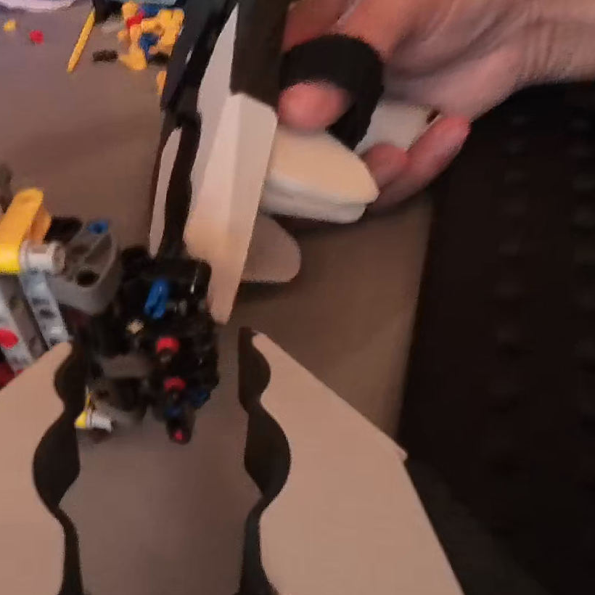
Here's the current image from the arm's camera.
depth of the surface at <138, 545>: 16.8 cm
depth diff the surface at <19, 66> - the surface at <62, 569>: 33.8 cm
the surface at <555, 415> camera depth: 18.6 cm
farther object (the surface at <423, 76> | the surface at <551, 353>): the surface at <423, 76>
the surface at <46, 498> distance to camera: 8.4 cm
